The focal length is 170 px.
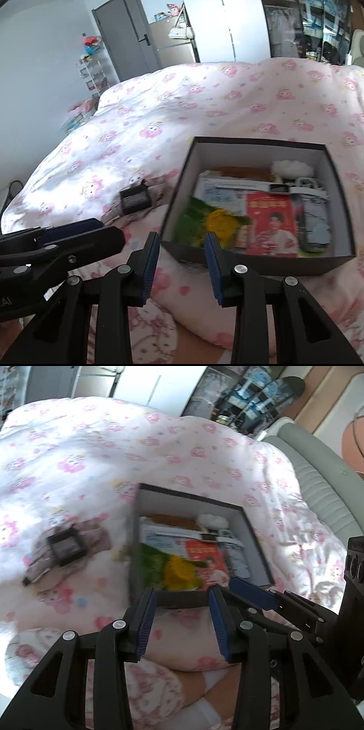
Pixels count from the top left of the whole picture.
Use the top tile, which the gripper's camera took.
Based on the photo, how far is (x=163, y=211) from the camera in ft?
1.20

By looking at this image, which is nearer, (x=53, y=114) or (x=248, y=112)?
(x=248, y=112)

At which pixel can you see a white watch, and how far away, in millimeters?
(276, 186), 294 millimeters

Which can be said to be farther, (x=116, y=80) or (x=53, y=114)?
(x=116, y=80)

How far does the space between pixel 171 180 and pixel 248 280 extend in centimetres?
35.8

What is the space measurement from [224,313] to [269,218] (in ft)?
0.57

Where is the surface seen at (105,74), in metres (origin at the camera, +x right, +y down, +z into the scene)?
(-1.170, -1.682, 2.104)

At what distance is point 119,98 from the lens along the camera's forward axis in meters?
0.96

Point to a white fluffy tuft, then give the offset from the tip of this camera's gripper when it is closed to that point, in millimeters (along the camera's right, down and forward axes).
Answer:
(291, 167), offset (221, -75, 171)

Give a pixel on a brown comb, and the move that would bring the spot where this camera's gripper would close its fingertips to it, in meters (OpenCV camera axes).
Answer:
(242, 170), offset (0.134, -0.068, 0.236)

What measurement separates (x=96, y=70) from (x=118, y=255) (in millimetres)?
2594

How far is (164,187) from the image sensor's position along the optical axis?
392 millimetres

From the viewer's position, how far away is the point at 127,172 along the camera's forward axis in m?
0.49

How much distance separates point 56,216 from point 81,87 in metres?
2.29

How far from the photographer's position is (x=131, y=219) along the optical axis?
367 mm

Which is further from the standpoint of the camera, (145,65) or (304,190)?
(145,65)

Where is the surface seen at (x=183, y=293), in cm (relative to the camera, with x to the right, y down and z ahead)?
(0.3, 18.0, 23.9)

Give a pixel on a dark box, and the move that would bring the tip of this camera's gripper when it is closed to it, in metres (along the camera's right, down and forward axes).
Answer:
[256, 261], offset (0.095, 0.058, 0.061)

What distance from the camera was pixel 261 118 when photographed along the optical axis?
516mm

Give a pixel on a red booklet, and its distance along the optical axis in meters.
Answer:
[271, 221], 0.258 meters

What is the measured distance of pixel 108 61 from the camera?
2086mm

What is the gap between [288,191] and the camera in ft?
0.91
